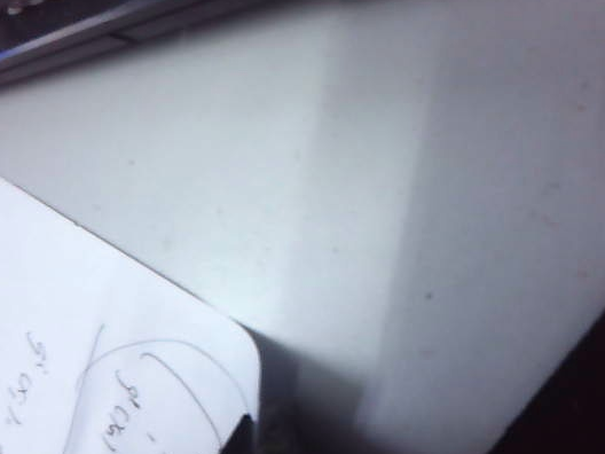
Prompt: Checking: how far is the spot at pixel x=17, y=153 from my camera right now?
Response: 6.0 in

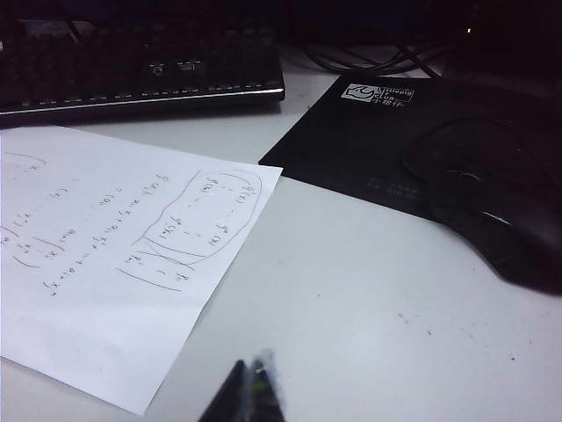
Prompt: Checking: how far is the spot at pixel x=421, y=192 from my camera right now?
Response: 12.4 in

